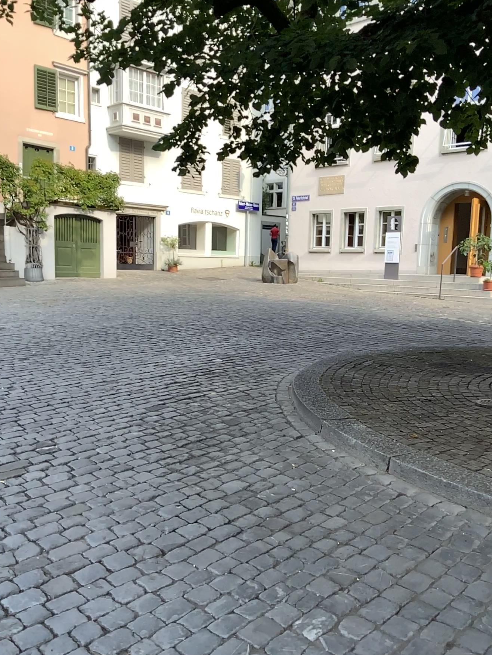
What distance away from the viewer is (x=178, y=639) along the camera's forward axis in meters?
2.16

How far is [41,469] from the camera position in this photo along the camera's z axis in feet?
12.2

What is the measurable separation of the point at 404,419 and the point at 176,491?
6.51 ft

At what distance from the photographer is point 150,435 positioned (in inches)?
173

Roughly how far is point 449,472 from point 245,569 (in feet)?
5.04

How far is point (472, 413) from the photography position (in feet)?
15.4

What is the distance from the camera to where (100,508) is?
3.19 m

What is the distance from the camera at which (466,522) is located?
3034 millimetres

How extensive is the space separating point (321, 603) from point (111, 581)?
889mm

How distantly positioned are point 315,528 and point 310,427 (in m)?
1.58

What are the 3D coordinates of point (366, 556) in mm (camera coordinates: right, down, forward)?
(556, 1061, 2726)

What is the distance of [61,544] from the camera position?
9.23 feet

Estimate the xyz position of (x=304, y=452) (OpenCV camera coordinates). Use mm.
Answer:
(406, 872, 4100)

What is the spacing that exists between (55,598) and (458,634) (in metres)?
1.58

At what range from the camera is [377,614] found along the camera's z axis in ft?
7.54

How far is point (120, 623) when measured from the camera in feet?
7.37

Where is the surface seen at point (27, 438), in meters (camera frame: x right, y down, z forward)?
(-1.58, 0.81, 4.29)

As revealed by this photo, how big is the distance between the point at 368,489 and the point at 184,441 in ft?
4.73
